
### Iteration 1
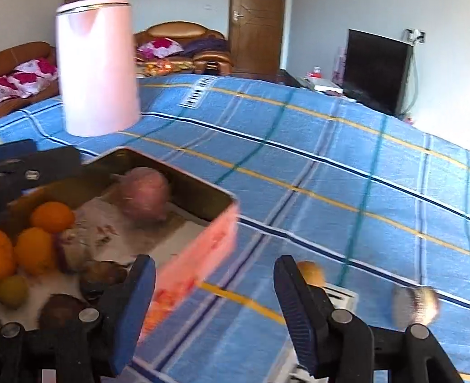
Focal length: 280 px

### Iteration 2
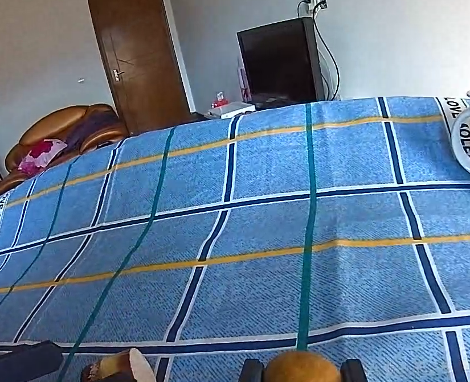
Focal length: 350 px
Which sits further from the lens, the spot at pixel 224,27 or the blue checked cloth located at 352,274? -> the spot at pixel 224,27
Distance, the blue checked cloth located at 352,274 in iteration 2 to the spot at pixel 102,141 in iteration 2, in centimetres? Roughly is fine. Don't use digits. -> three hundred thirty-six centimetres
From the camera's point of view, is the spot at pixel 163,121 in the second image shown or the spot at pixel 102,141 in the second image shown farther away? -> the spot at pixel 163,121 in the second image shown
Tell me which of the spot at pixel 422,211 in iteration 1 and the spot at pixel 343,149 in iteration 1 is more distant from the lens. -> the spot at pixel 343,149 in iteration 1
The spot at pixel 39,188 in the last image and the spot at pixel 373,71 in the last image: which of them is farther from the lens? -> the spot at pixel 373,71 in the last image
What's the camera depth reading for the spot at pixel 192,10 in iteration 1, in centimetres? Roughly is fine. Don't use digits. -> three hundred forty-five centimetres
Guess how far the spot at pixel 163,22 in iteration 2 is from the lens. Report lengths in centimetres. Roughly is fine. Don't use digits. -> four hundred two centimetres
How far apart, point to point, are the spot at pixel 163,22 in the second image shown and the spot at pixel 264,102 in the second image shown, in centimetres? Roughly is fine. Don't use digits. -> two hundred eighty-two centimetres
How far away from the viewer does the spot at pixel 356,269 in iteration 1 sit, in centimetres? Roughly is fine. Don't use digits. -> twenty-two centimetres
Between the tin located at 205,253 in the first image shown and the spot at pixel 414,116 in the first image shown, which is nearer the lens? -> the tin located at 205,253 in the first image shown
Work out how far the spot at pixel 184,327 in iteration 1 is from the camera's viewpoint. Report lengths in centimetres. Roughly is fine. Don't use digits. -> seventeen centimetres
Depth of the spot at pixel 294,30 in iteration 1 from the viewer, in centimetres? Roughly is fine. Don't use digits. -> three hundred fifty-three centimetres
